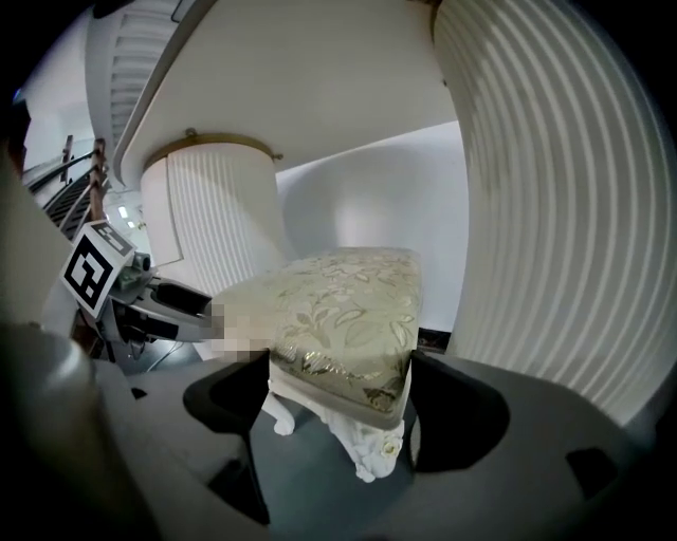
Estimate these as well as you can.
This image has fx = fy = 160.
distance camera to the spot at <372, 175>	46 cm.
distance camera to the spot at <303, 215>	63 cm.
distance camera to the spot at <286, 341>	9 cm.
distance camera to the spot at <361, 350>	8 cm.
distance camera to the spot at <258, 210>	33 cm.
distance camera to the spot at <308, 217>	63 cm.
